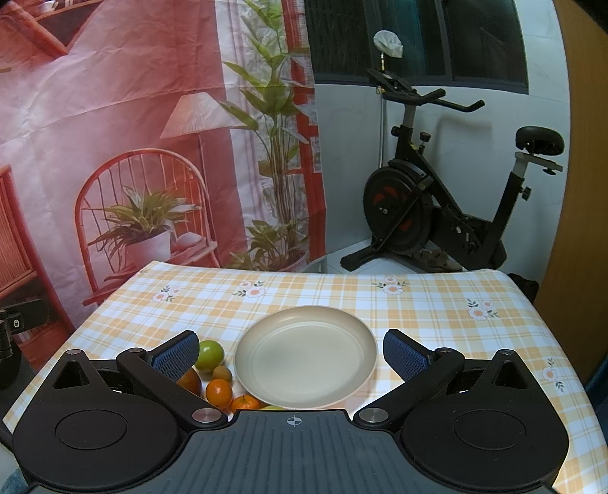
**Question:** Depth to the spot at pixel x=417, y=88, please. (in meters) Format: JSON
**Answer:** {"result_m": 1.233}

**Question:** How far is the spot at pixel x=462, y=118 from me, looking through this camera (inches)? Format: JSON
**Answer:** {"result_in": 42.5}

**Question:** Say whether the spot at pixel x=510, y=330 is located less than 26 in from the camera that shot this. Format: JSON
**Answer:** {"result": true}

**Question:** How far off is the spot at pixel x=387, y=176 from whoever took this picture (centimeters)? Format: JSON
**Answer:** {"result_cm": 132.4}

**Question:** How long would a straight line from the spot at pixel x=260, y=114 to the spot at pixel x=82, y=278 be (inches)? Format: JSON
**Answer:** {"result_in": 29.1}

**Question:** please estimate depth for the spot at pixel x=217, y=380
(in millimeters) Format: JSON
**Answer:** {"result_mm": 330}

